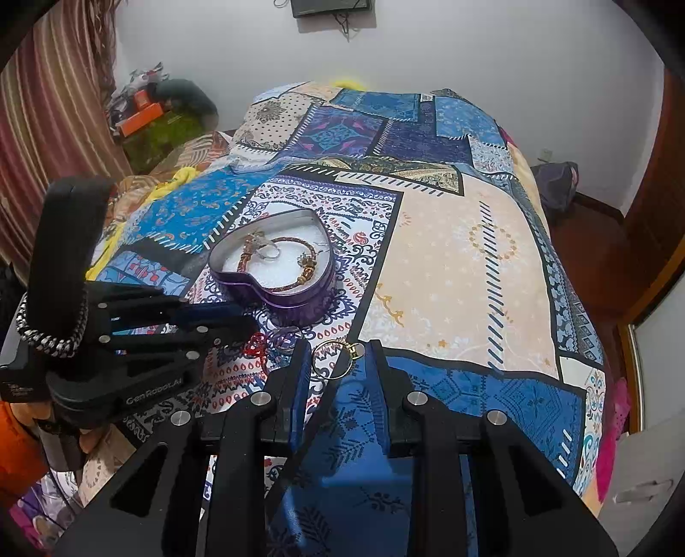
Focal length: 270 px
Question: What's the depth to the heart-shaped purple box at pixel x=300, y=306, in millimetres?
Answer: Maybe 168 millimetres.

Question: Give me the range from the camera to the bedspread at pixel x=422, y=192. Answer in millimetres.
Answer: 287 millimetres from the camera.

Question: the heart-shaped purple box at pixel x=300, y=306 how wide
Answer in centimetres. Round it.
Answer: 9 centimetres

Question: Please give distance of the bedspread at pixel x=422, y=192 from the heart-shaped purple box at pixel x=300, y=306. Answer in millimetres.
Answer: Best guess: 211 millimetres.

